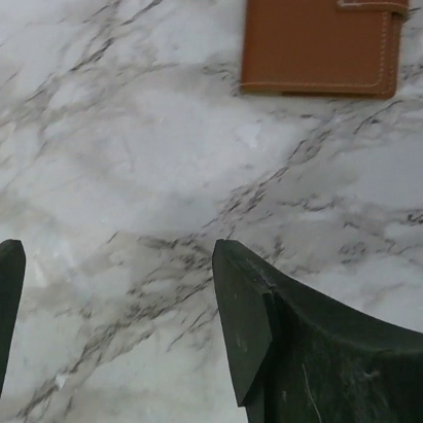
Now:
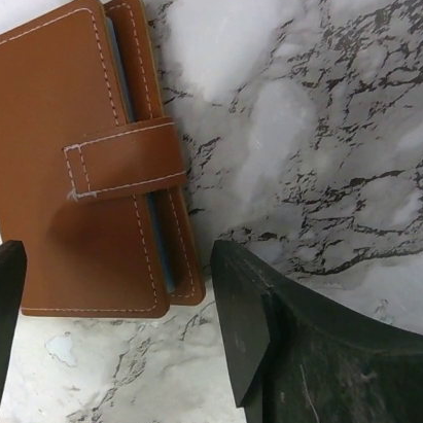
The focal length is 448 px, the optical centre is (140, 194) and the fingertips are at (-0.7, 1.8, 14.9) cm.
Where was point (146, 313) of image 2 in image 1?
[367, 89]
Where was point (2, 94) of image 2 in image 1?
out of view
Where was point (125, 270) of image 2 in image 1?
[362, 58]
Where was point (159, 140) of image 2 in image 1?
out of view
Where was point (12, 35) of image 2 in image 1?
out of view
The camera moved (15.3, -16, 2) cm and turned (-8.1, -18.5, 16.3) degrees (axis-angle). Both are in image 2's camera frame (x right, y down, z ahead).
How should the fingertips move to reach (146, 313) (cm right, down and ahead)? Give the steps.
Match in image 1: (367, 89)
Lens distortion: small
Corrected for the turn = (367, 89) rotated by (8.1, 18.5, -16.3) degrees = (548, -124)
Shift in y = -124 − 313 = -437 px
Pixels from centre = -124 − 194 = -318 px
Depth = (focal length × move down − pixels from centre × move ahead) / shift = (448 × (-16) − (-318) × 2) / (-437) = (-7168 − (-636)) / (-437) = -6532 / (-437) = 14.9 cm
Right of the camera = (x − centre x) × depth / focal length = (146 − 140) × 14.9 / 448 = 0.2 cm
Down from the camera = (y − centre y) × depth / focal length = (313 − 194) × 14.9 / 448 = 4.0 cm
From the fingertips = (right, down, depth) − fingertips = (0.2, 4.0, 14.9) − (-0.7, 1.8, 14.9) = (0.9, 2.2, 0.0) cm
Between the fingers? maybe
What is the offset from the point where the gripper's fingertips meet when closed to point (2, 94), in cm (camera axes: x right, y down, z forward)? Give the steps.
Match in image 1: out of view, so can't triangulate
Depth by eye ≈ 15.9 cm
Right of the camera = (x − centre x) × depth / focal length = (2 − 140) × 15.9 / 448 = -4.9 cm
Down from the camera = (y − centre y) × depth / focal length = (94 − 194) × 15.9 / 448 = -3.5 cm
From the fingertips = (right, down, depth) − fingertips = (-4.9, -3.5, 15.9) − (-0.7, 1.8, 14.9) = (-4.2, -5.3, 1.0) cm
Between the fingers? no
